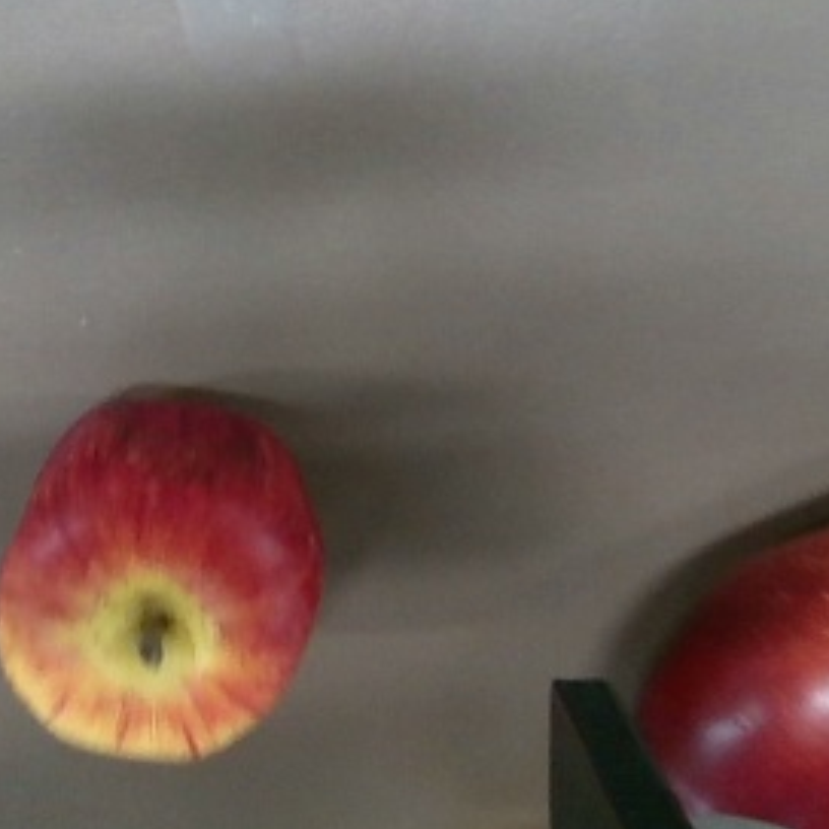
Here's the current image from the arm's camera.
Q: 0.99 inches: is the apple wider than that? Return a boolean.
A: true
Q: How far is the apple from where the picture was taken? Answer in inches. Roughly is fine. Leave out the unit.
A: 9
